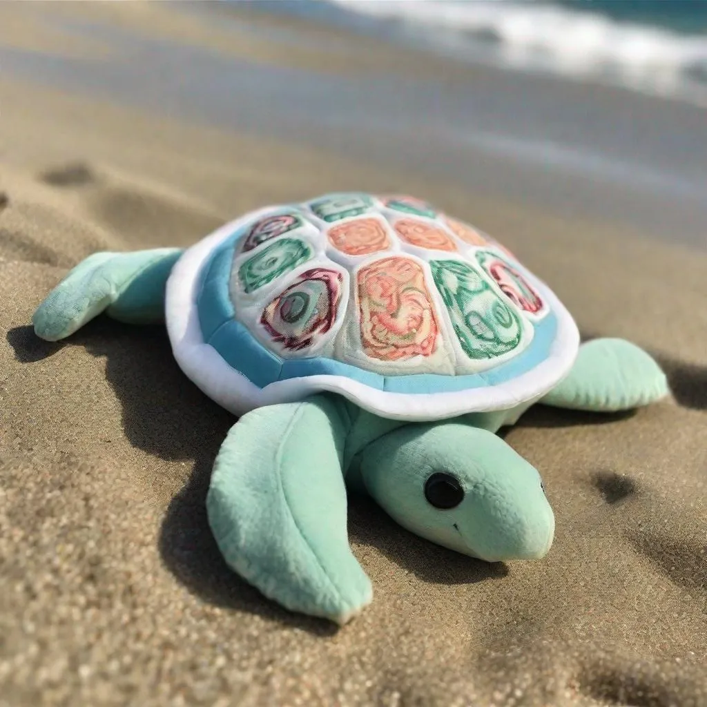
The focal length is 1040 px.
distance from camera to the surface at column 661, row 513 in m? 0.657
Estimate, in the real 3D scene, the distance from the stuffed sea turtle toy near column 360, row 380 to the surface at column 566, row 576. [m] 0.167
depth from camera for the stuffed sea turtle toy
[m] 0.605
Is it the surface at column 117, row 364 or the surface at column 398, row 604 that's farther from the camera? surface at column 117, row 364
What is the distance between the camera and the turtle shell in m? 0.623
